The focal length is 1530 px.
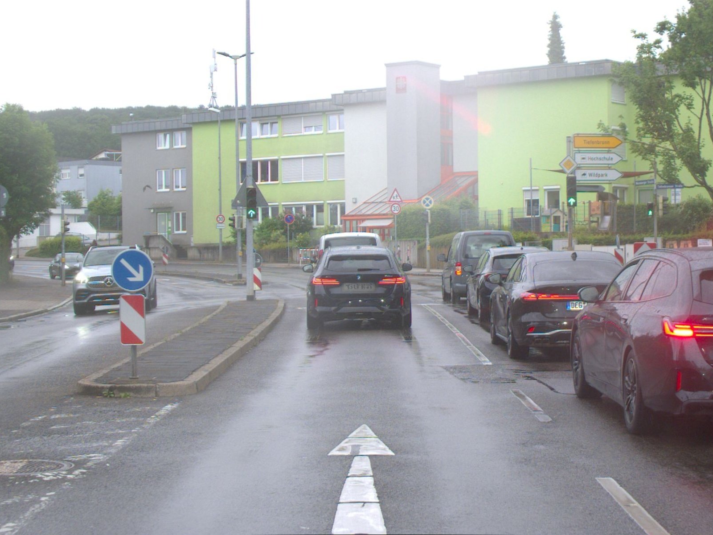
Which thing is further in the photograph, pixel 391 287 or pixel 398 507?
pixel 391 287

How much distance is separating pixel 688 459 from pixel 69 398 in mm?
6689

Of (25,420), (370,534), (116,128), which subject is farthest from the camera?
(116,128)

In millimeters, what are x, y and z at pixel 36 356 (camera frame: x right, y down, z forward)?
(-3207, 892, 15363)

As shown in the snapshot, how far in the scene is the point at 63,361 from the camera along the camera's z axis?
15381mm

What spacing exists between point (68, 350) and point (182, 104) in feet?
8.96

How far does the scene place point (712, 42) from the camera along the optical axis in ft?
221

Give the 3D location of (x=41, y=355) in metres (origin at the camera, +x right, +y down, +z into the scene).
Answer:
(-3.16, 0.88, 15.34)

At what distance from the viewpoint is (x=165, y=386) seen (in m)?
15.2

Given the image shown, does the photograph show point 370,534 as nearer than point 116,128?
Yes

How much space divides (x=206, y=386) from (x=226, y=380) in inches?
49.1

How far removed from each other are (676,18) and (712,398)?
189 feet

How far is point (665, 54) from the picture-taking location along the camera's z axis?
69.8 m

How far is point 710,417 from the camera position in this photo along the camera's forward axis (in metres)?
11.2

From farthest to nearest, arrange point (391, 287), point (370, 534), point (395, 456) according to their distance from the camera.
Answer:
point (391, 287) > point (395, 456) > point (370, 534)

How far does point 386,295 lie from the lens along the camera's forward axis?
88.1 feet

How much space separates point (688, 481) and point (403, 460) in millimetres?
2139

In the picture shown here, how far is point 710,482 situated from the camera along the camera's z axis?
1107cm

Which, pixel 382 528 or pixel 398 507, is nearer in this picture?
pixel 382 528

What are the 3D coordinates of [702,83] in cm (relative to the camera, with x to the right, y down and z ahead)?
(1624, -861, 7160)

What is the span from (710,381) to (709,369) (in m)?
0.09

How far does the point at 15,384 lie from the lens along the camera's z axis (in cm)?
1526

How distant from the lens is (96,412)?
13595 mm
